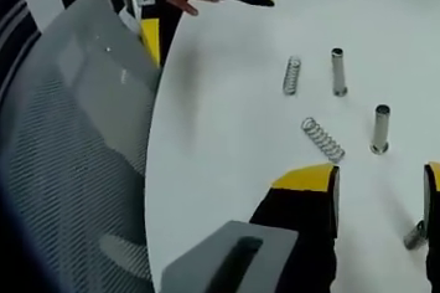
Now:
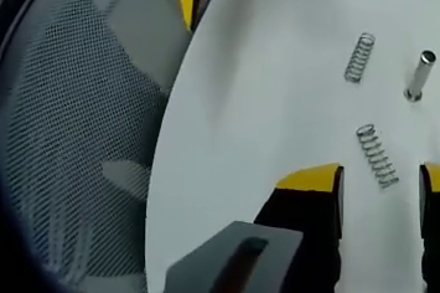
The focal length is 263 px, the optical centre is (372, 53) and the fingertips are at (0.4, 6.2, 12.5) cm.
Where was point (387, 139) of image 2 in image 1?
[328, 128]
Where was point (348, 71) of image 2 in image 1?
[285, 88]
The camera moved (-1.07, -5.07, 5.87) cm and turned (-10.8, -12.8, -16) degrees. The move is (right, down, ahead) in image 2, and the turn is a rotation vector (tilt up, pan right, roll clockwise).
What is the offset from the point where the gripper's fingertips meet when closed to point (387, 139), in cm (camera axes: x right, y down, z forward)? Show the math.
In image 1: (328, 128)
Lens distortion: small
Without the rotation = (328, 128) rotated by (10.8, 12.8, 16) degrees = (376, 70)
Parallax in y = 70 - 139 = -69 px
Pixels from centre = 70 - 53 = 17 px
Depth = (focal length * move down - pixels from centre * move ahead) / parallax = (263 * (-5.07) - 17 * 5.87) / (-69) = (-1333.41 - 99.79) / (-69) = -1433.2 / (-69) = 20.8 cm
Right of the camera ~ 1.2 cm
Down from the camera ~ 7.0 cm
From the fingertips = (right, down, depth) - fingertips = (1.2, 7.0, 20.8) - (0.4, 6.2, 12.5) = (0.8, 0.8, 8.3) cm
Between the fingers? no
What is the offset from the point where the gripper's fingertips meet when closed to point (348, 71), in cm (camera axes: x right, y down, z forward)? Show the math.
In image 1: (285, 88)
Lens distortion: small
Without the rotation = (285, 88) rotated by (10.8, 12.8, 16) degrees = (347, 22)
Parallax in y = 22 - 71 = -49 px
Pixels from centre = 22 - 53 = -31 px
Depth = (focal length * move down - pixels from centre * move ahead) / parallax = (263 * (-5.07) - (-31) * 5.87) / (-49) = (-1333.41 - (-181.97)) / (-49) = -1151.44 / (-49) = 23.5 cm
Right of the camera = (x - centre x) * depth / focal length = (348 - 372) * 23.5 / 263 = -2.1 cm
Down from the camera = (y - centre y) * depth / focal length = (71 - 53) * 23.5 / 263 = 1.6 cm
From the fingertips = (right, down, depth) - fingertips = (-2.1, 1.6, 23.5) - (0.4, 6.2, 12.5) = (-2.5, -4.6, 11.0) cm
Between the fingers? no
